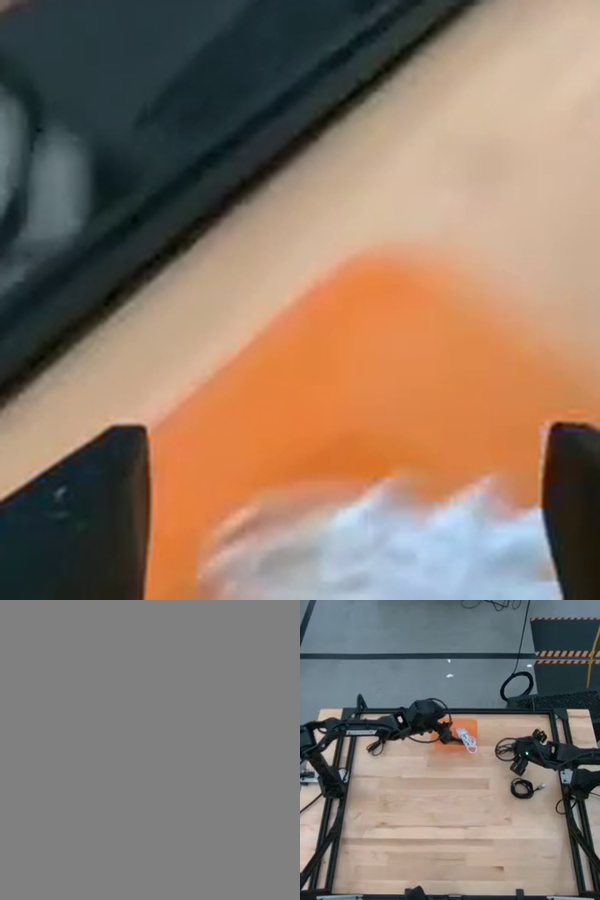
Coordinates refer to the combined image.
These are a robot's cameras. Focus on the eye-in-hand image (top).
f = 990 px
Prompt: Distance of the surface at x=50, y=488 relative to the surface at x=457, y=467?
[a] 209 mm
[b] 96 mm
Response: a

Prompt: What distance is the surface at x=50, y=488 from the camera at?
[a] 86 mm
[b] 155 mm
Response: a

Prompt: What is the Euclidean distance between the surface at x=380, y=426 and the surface at x=485, y=503?
[a] 17 mm
[b] 37 mm
Response: b

Prompt: Which has the larger depth value, the surface at x=485, y=503 or the surface at x=457, y=124?
[a] the surface at x=457, y=124
[b] the surface at x=485, y=503
Response: a

Prompt: How far is the surface at x=380, y=426 from me, looking through this camera?
[a] 288 mm
[b] 475 mm
Response: a

Prompt: From the camera's point of view, is the surface at x=145, y=322 more than 390 mm away?
[a] No
[b] Yes
Response: a

Prompt: The surface at x=457, y=467: more than 500 mm from the lens or not?
[a] No
[b] Yes
Response: a

